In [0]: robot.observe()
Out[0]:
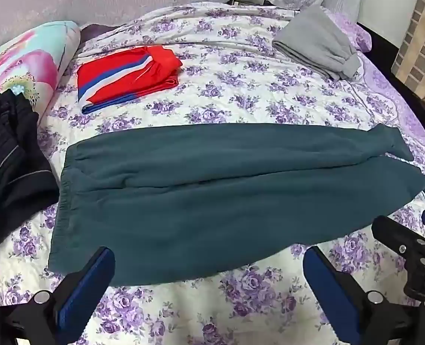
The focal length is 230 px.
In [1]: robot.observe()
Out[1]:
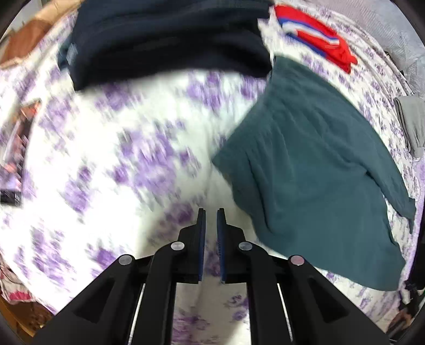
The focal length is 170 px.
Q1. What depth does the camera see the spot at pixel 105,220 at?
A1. 0.120 metres.

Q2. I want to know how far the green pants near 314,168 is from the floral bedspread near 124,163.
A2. 0.200 metres.

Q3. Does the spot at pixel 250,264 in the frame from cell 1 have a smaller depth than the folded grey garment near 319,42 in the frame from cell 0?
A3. Yes.

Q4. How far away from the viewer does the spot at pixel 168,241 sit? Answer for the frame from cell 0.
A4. 0.255 metres.

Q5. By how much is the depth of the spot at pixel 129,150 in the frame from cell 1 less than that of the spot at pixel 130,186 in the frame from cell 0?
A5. 0.162 metres.

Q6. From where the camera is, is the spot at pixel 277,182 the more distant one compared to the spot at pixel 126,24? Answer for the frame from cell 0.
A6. No.

